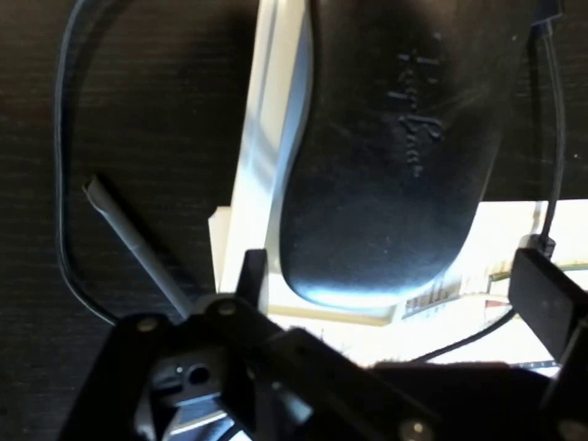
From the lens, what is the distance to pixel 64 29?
0.182 metres

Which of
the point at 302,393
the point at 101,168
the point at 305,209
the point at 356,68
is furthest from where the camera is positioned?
the point at 101,168

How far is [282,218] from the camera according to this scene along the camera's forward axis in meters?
0.166

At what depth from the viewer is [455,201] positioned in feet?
0.515

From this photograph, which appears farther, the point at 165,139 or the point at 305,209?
the point at 165,139

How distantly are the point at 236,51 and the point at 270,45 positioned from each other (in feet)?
0.058

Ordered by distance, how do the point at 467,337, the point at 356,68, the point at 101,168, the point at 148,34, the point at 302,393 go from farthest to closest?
the point at 467,337 → the point at 101,168 → the point at 148,34 → the point at 356,68 → the point at 302,393

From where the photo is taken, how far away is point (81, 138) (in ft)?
0.661

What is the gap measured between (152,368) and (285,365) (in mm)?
28

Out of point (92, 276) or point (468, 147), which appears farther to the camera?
point (92, 276)

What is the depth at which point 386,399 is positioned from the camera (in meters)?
0.075

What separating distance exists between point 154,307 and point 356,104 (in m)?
0.160

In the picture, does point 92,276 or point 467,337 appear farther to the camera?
point 467,337

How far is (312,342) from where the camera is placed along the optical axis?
0.095 meters

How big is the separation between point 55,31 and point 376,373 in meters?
0.180

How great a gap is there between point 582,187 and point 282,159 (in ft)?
0.503

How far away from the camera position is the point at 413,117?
14.2 cm

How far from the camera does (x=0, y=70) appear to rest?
188 millimetres

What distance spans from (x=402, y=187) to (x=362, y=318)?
0.362ft

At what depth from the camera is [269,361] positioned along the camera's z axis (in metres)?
0.089

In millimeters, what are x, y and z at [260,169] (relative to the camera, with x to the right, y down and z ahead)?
(-14, -22, 196)

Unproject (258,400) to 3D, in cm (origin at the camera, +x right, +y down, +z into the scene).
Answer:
(-0.8, 3.9, 9.7)

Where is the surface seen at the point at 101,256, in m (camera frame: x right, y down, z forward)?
(-0.095, 0.018, 0.226)
